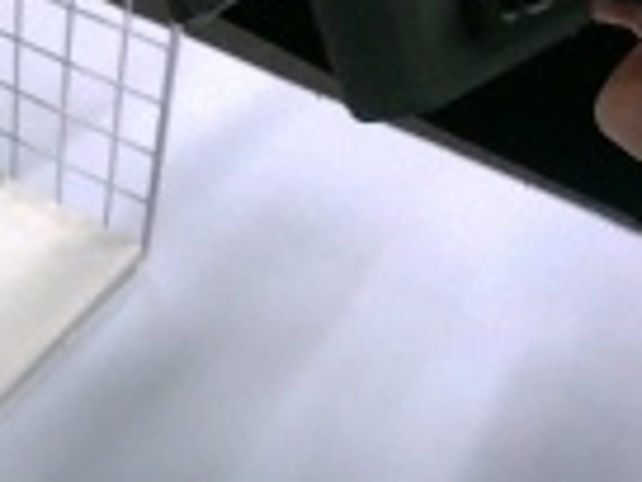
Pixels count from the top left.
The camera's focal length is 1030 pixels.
- sensor-to-point at (134, 337) distance: 42.3 cm
- closer: the point at (474, 59) or the point at (356, 271): The point at (474, 59)
- closer to camera (the point at (87, 120) vs the point at (96, 252)): The point at (96, 252)
- depth reading for the point at (460, 347): 46.3 cm
- distance camera to the point at (210, 163): 52.1 cm
- the point at (87, 120) distance from the point at (356, 271): 16.1 cm
